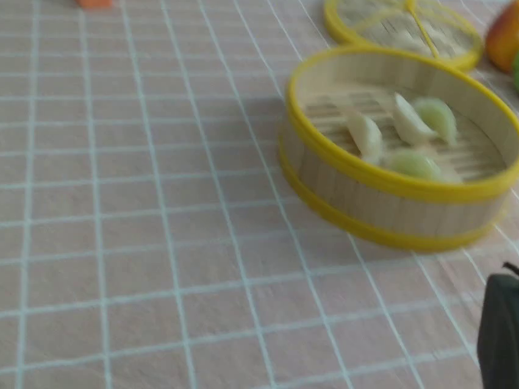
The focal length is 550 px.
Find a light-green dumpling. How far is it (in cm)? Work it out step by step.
Position in the image: (408, 162)
Edges: (387, 157), (440, 170)
Size in pixels = sqrt((440 - 387)^2 + (170 - 157)^2) = 55 px
Actual size ≈ 4.6 cm
Distance = focal length * actual size / size in pixels = 550 * 4.6 / 55 = 46.0 cm
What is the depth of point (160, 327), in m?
0.35
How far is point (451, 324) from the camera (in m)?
0.41
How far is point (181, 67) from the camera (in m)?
0.58
